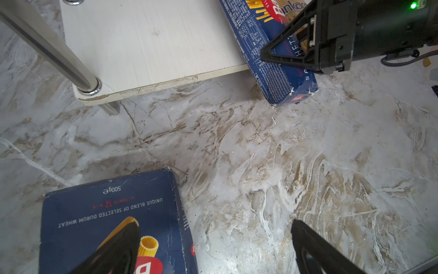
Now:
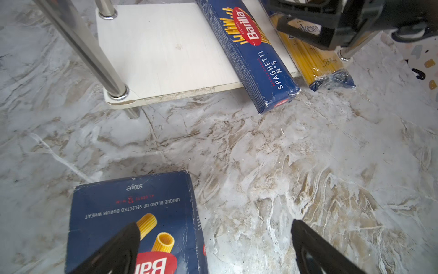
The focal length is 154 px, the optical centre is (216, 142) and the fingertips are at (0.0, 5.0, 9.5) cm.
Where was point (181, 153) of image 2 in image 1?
[167, 149]
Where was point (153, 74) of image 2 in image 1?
[128, 65]
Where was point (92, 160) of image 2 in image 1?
[70, 163]
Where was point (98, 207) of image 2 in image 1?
[72, 214]
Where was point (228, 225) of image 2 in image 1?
[220, 221]
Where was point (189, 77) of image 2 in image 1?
[169, 66]
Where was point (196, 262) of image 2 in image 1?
[183, 264]
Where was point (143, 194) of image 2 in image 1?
[122, 196]
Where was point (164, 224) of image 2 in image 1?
[146, 227]
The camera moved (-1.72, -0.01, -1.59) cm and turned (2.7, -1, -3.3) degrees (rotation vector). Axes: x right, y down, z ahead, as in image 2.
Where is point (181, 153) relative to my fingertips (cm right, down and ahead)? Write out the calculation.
In image 1: (167, 149)
Lens distortion: small
With the camera's turn undone = (167, 149) rotated by (-2.7, 1, 3.3) degrees = (169, 153)
Disparity in x = 169 − 181 = -12 px
Pixels from centre = 169 − 216 = -47 px
Depth = (focal length × move right − pixels from centre × move ahead) ÷ disparity = (154 × (-1.72) − (-47) × (-1.59)) ÷ (-12) = (-264.88 − 74.73) ÷ (-12) = -339.61 ÷ (-12) = 28.3 cm
Right of the camera = (x − centre x) × depth ÷ focal length = (181 − 216) × 28.3 ÷ 154 = -6.4 cm
Down from the camera = (y − centre y) × depth ÷ focal length = (153 − 142) × 28.3 ÷ 154 = 2.0 cm
From the fingertips = (right, down, depth) − fingertips = (-6.4, 2.0, 28.3) − (0.0, 5.0, 9.5) = (-6.4, -3.0, 18.8) cm
Would closing now pinch that exact spot? no
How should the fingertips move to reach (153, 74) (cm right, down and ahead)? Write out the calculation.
In image 1: (128, 65)
Lens distortion: small
With the camera's turn undone = (128, 65) rotated by (-2.7, 1, 3.3) degrees = (138, 70)
Disparity in x = 138 − 153 = -15 px
Pixels from centre = 138 − 216 = -78 px
Depth = (focal length × move right − pixels from centre × move ahead) ÷ disparity = (154 × (-1.72) − (-78) × (-1.59)) ÷ (-15) = (-264.88 − 124.02) ÷ (-15) = -388.9 ÷ (-15) = 25.9 cm
Right of the camera ≈ -10.6 cm
Down from the camera ≈ -10.7 cm
From the fingertips = (right, down, depth) − fingertips = (-10.6, -10.7, 25.9) − (0.0, 5.0, 9.5) = (-10.6, -15.7, 16.4) cm
Would closing now pinch that exact spot? no
